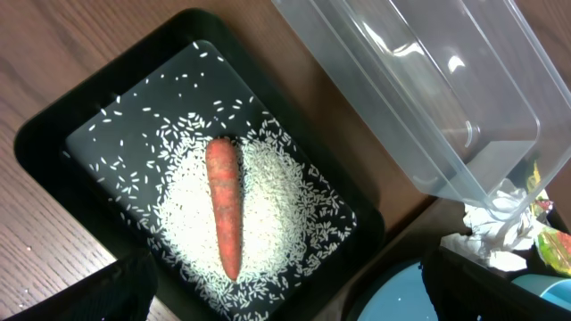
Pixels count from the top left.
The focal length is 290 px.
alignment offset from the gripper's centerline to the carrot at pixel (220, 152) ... left: 5.8 cm, down: 3.3 cm
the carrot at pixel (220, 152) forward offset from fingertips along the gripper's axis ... 15.9 cm
